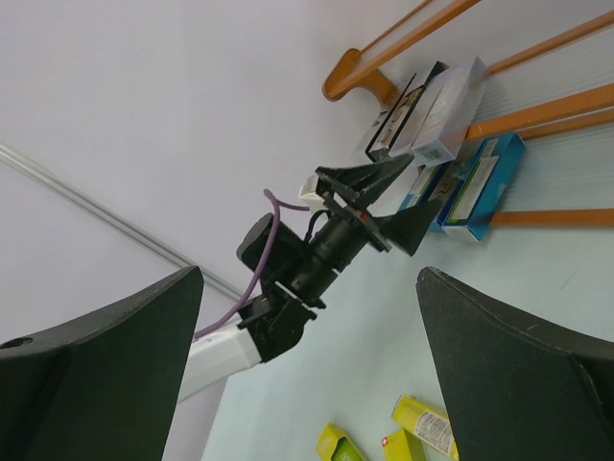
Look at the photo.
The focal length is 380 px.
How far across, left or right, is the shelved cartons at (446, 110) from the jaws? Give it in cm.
17 right
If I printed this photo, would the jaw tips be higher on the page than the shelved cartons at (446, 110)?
no
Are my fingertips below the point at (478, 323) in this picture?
no
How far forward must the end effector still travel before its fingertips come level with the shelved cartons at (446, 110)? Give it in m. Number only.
0.33
